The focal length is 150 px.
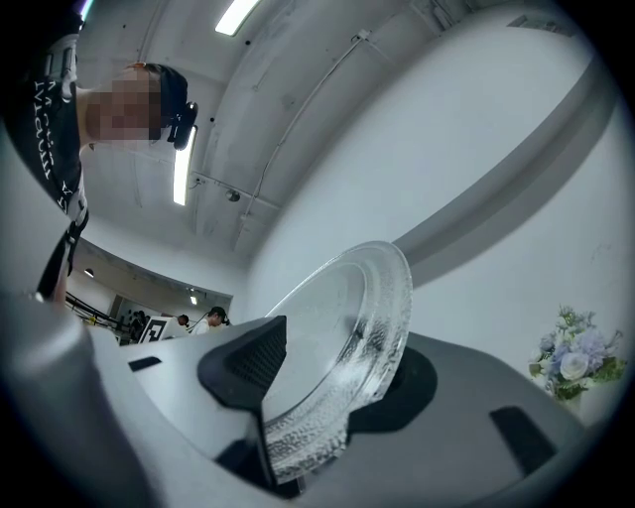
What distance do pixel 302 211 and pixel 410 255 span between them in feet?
3.75

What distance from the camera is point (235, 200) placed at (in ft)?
7.45

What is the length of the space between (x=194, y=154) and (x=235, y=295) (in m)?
2.65

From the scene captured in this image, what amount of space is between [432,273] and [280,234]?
5.576ft

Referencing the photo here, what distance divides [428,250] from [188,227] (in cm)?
396.4

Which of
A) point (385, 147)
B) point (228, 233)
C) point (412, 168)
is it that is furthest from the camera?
point (228, 233)

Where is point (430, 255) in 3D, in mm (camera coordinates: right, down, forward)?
(471, 24, 543)

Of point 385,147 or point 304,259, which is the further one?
point 304,259

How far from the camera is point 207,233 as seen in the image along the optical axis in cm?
280.8

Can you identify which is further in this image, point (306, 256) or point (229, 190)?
point (229, 190)

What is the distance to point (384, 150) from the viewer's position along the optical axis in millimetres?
755

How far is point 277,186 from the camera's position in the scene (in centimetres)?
205.3

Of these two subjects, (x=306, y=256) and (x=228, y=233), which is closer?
(x=306, y=256)

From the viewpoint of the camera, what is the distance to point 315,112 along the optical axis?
4.362 feet

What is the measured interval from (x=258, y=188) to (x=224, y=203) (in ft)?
2.62

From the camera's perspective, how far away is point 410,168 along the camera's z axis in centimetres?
57.2

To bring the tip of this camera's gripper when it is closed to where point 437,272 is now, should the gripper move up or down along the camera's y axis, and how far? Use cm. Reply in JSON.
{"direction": "down", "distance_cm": 3.7}

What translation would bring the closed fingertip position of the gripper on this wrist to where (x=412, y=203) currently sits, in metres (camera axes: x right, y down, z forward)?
(0.381, -0.235, 0.416)

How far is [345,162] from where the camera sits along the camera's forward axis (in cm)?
109.5

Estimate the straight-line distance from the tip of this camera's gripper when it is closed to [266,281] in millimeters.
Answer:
1799

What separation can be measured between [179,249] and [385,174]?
12.162 ft

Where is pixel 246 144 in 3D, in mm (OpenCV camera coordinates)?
(-938, -1388, 1624)

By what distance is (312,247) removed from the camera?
1.08 metres

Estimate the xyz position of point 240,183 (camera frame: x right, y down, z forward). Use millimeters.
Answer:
(-1184, -1024, 2041)

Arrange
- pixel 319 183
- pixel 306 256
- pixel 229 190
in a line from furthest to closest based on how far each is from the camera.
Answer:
1. pixel 229 190
2. pixel 319 183
3. pixel 306 256

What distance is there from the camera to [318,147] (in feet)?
5.41

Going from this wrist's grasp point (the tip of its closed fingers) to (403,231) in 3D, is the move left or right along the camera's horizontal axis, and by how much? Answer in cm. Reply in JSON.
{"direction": "right", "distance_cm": 33.1}
